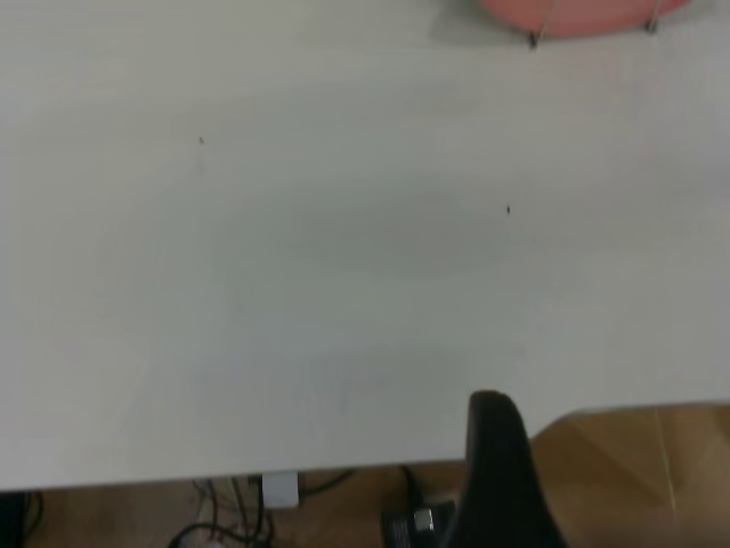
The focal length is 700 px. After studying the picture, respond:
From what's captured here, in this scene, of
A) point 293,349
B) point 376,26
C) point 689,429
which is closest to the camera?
point 293,349

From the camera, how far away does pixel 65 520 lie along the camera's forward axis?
3.921 ft

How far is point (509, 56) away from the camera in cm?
49.5

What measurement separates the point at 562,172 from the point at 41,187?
0.355 meters

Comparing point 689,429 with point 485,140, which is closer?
point 485,140

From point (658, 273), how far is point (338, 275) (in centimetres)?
20.0

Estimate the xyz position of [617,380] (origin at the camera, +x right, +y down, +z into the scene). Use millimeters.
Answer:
(146, 59, 418)

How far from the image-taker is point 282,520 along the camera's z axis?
3.815 feet

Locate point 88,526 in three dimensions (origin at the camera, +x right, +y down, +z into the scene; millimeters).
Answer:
(-479, 412, 1189)

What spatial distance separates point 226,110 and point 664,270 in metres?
0.313

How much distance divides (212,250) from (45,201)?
125 millimetres

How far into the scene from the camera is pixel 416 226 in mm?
459

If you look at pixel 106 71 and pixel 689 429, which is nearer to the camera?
pixel 106 71

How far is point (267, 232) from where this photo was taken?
0.465m

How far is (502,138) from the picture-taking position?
475mm

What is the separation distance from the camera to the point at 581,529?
1142 mm

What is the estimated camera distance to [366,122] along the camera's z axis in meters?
0.486

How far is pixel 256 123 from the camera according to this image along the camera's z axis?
49.2 cm

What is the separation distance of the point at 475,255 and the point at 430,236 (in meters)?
0.031

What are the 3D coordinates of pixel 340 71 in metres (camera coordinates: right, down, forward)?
(-0.023, -0.151, 0.501)

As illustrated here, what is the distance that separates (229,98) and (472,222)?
19.5 cm

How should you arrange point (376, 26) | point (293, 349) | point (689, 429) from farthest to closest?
1. point (689, 429)
2. point (376, 26)
3. point (293, 349)
